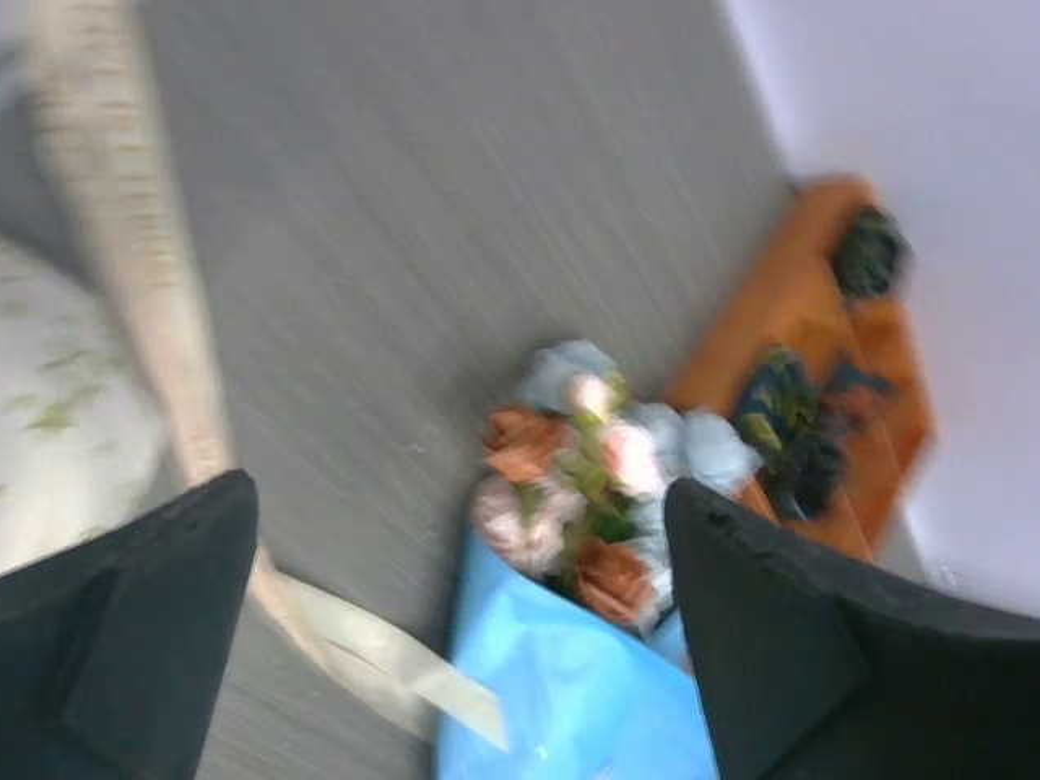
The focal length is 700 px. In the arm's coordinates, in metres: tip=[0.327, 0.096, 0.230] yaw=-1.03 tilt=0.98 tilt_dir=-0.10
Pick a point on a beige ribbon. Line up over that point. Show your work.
Beige ribbon: pixel (103, 145)
Going straight down, the gripper lands at: (153, 389)
Gap right in the picture: about -0.011 m
Gap up in the picture: about 0.100 m
Picture right, in the arm's axes = (cos(yaw), sin(yaw)) = (cos(-1.03), sin(-1.03)) = (0.515, -0.857)
Picture up, in the arm's axes = (-sin(yaw), cos(yaw)) = (0.857, 0.515)
Move = gap right * picture right + gap up * picture up = -0.011 * (0.515, -0.857) + 0.100 * (0.857, 0.515) = (0.080, 0.061) m
Target = tip + move = (0.327, 0.096) + (0.080, 0.061) = (0.407, 0.157) m
Distance to move = sqrt(0.080^2 + 0.061^2) = 0.101 m
Lined up already (within 0.02 m)? 0.101 >= 0.02, so no
